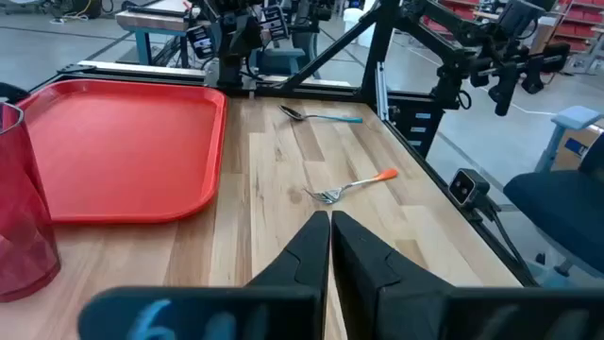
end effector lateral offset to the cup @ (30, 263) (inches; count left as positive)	+10.0
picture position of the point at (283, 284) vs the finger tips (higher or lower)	lower
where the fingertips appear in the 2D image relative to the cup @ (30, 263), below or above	above
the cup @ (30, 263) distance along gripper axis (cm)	12.9
